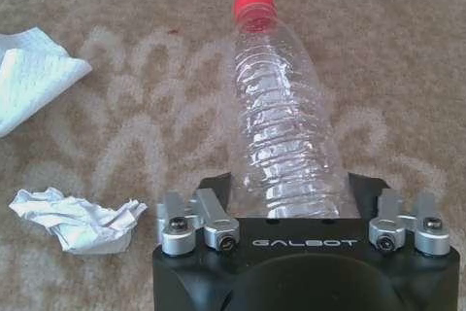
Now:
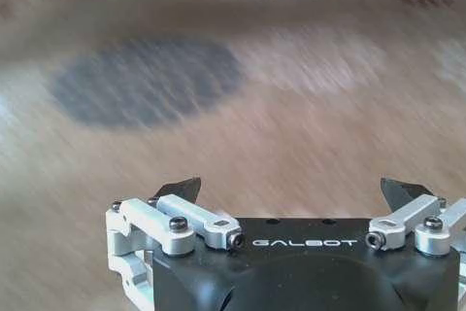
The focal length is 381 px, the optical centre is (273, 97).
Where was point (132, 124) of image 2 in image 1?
out of view
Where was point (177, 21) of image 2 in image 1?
out of view
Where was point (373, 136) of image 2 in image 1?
out of view
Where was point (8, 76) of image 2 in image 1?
out of view
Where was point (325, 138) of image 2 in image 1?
out of view
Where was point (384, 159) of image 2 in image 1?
out of view
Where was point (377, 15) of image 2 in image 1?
out of view
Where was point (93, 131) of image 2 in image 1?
out of view
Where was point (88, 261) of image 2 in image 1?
out of view
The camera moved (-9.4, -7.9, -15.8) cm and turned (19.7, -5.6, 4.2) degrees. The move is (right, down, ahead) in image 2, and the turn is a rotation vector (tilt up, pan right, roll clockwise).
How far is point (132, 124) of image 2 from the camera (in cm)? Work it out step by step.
Match in image 1: out of view, so can't triangulate
Estimated depth ≈ 60.8 cm
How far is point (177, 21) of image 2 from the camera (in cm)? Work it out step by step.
Match in image 1: out of view, so can't triangulate
Estimated depth ≈ 98.3 cm
